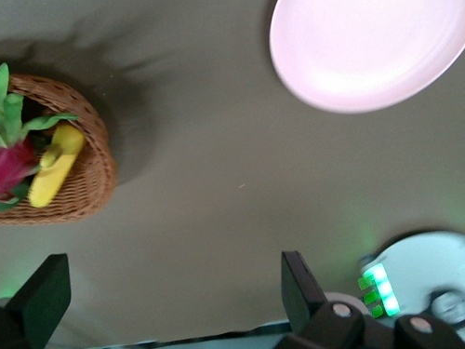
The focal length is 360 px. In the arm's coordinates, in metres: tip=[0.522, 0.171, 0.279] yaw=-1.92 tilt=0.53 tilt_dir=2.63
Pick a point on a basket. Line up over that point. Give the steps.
Basket: at (90, 181)
Spot straight below the gripper: (209, 28)
Offset right in the image ≈ -0.159 m
Offset up in the image ≈ -0.206 m
Image right, in the arm's axes = (cos(yaw), sin(yaw)) = (cos(-1.92), sin(-1.92)) = (-0.342, -0.940)
Image up, in the arm's axes = (-sin(yaw), cos(yaw)) = (0.940, -0.342)
Move = offset right × image right + offset up × image up = -0.159 × (-0.342, -0.940) + (-0.206) × (0.940, -0.342) = (-0.139, 0.220) m
New position = tip + move = (0.522, 0.171) + (-0.139, 0.220) = (0.383, 0.391) m
Distance to move = √((-0.139)² + 0.220²) = 0.260 m
Lined up to begin with (within 0.02 m)? 0.260 ≥ 0.02, so no
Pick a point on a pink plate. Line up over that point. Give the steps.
Pink plate: at (379, 8)
Spot straight below the gripper: (209, 28)
Offset right in the image ≈ 0.168 m
Offset up in the image ≈ 0.026 m
Image right, in the arm's axes = (cos(yaw), sin(yaw)) = (cos(-1.92), sin(-1.92)) = (-0.342, -0.940)
Image up, in the arm's axes = (-sin(yaw), cos(yaw)) = (0.940, -0.342)
Move = offset right × image right + offset up × image up = 0.168 × (-0.342, -0.940) + 0.026 × (0.940, -0.342) = (-0.033, -0.167) m
New position = tip + move = (0.522, 0.171) + (-0.033, -0.167) = (0.489, 0.004) m
Distance to move = √((-0.033)² + (-0.167)²) = 0.170 m
Lined up to begin with (within 0.02 m)? 0.170 ≥ 0.02, so no
